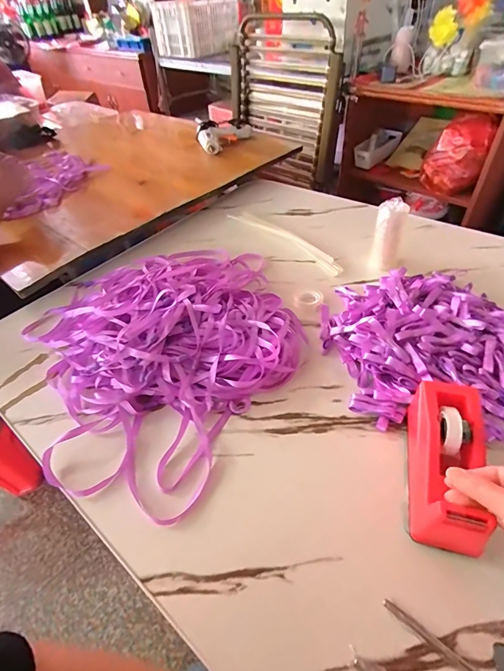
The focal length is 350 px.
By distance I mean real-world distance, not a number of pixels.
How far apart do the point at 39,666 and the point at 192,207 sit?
79.7 cm

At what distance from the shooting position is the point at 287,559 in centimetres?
33.3

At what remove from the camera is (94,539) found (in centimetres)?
103.7

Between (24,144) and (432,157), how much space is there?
1566mm

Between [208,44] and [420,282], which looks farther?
[208,44]

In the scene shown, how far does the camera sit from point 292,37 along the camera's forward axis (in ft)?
4.914

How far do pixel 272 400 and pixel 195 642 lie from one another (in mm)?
252

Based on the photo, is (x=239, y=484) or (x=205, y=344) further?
(x=205, y=344)

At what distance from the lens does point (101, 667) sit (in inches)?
9.25

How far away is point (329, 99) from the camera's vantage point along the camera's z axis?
1.424 metres

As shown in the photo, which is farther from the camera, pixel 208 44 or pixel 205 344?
pixel 208 44

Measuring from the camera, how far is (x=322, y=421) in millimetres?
433

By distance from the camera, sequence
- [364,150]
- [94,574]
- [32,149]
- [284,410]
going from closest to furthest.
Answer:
[284,410] → [94,574] → [32,149] → [364,150]

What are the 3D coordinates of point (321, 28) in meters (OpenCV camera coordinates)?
(0.276, -1.222, 1.391)

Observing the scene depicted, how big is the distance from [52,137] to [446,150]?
4.835 ft

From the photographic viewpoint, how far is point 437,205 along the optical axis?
1.505 meters

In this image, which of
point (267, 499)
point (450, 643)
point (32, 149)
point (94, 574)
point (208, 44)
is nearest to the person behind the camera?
point (450, 643)

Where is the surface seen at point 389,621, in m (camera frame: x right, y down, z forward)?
(0.117, 0.244, 0.298)

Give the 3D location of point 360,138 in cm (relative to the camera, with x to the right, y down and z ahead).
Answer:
(51.7, -93.9, 166.9)

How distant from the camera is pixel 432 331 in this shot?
464 millimetres

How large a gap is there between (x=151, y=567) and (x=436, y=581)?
0.264 m

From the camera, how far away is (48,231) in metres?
0.751

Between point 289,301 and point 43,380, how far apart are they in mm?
398
